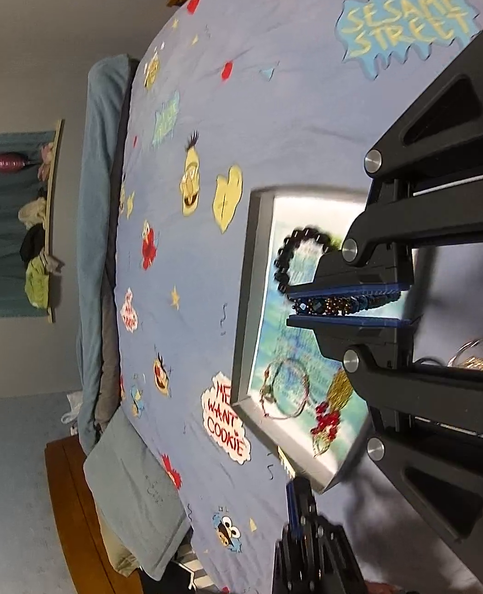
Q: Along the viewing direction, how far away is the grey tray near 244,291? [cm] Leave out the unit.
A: 33.6
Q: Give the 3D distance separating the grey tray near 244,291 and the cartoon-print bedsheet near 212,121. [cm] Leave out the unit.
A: 30.3
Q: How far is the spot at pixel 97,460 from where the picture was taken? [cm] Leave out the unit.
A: 99.6
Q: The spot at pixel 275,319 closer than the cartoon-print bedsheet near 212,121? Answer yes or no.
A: Yes.
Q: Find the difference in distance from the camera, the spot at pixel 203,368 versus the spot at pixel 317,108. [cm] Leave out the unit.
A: 26.9
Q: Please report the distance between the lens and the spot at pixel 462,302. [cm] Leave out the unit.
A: 16.0
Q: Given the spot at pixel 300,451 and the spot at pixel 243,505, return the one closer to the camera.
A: spot at pixel 300,451
